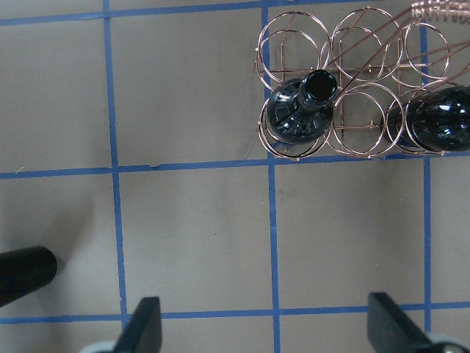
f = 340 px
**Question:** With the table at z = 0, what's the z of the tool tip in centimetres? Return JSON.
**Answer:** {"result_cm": 37.0}

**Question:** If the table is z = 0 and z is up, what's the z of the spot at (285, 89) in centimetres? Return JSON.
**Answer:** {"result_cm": 16.6}

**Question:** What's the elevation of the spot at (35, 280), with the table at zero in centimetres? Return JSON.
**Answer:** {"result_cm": 6.2}

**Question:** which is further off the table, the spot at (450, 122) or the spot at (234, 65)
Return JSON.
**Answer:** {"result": "spot at (450, 122)"}

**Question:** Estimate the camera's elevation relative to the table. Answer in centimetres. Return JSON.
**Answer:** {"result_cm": 52.6}

